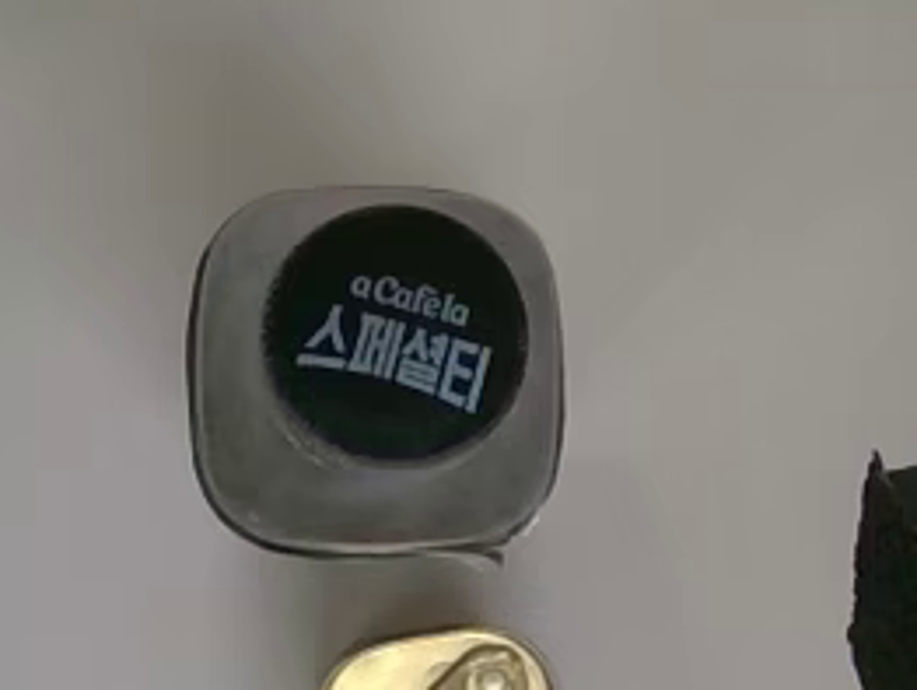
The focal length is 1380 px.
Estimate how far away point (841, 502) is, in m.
0.377
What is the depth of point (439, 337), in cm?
19.9
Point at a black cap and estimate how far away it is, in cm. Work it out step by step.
Location: (393, 309)
Edges: (267, 334), (526, 334)
Apparent span = 526 - 267 = 259 px
True span ~ 3.7 cm
Distance from the camera = focal length * true span / apparent span = 1380 * 3.7 / 259 = 19.7 cm
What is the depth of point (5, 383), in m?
0.350
